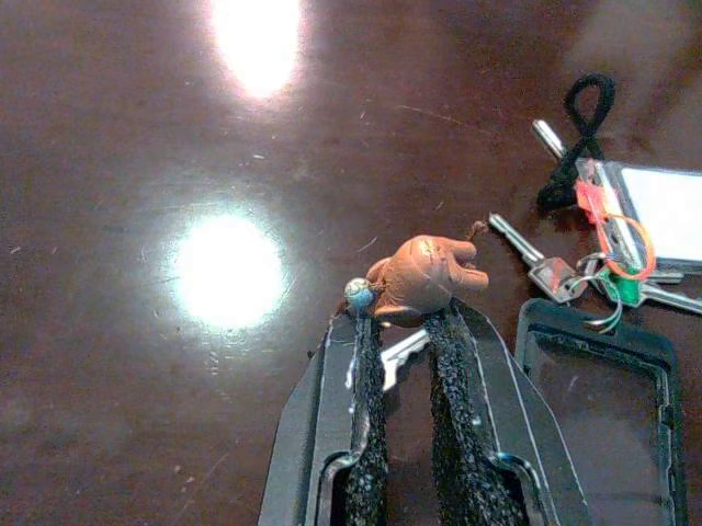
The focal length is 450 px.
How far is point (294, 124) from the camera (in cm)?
21.0
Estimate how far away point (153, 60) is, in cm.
22.6
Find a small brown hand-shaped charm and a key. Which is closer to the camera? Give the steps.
Small brown hand-shaped charm: pixel (418, 279), depth: about 8.9 cm
Key: pixel (552, 274), depth: about 17.6 cm
Depths: 8.9 < 17.6
Closer to the camera: small brown hand-shaped charm
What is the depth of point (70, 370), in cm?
14.3
